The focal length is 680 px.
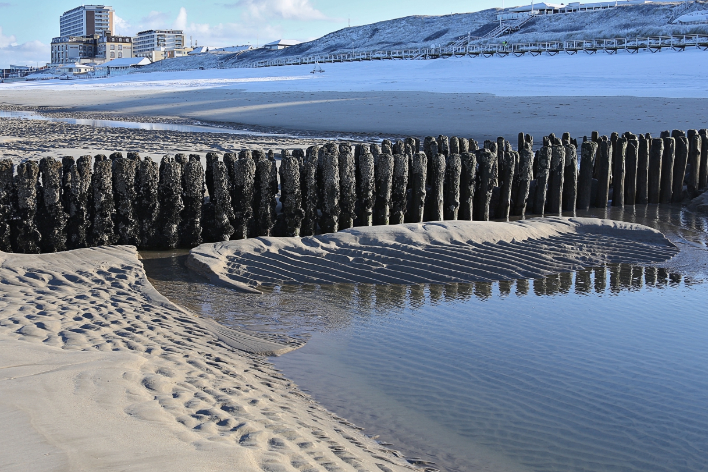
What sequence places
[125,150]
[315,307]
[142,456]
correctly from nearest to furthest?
1. [142,456]
2. [315,307]
3. [125,150]

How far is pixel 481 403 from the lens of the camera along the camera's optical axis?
152 inches

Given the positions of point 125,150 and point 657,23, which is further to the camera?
point 657,23

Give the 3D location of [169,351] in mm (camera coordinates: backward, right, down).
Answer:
(-4082, -1114, 699)

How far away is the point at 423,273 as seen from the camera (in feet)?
21.2

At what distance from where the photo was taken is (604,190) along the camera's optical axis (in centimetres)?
1021

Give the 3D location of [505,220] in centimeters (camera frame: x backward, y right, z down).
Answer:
(-908, 202, -20)

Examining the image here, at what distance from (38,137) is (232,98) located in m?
13.6

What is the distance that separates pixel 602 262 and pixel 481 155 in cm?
220

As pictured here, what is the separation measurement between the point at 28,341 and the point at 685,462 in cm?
362

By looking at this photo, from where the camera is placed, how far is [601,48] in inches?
1763

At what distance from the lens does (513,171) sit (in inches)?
359

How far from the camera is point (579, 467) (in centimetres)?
322

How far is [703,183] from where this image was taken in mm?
11293

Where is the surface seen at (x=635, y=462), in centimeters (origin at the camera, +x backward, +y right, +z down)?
(-326, 135, 109)

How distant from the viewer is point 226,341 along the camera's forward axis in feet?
14.9

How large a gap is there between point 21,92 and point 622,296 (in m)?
45.2

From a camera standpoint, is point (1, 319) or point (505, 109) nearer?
point (1, 319)

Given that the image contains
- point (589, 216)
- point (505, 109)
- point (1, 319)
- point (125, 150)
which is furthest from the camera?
point (505, 109)

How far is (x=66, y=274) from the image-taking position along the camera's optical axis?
5.74 metres

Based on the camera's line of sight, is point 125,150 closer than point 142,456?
No

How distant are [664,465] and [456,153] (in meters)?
5.74

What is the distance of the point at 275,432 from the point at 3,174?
4923 millimetres
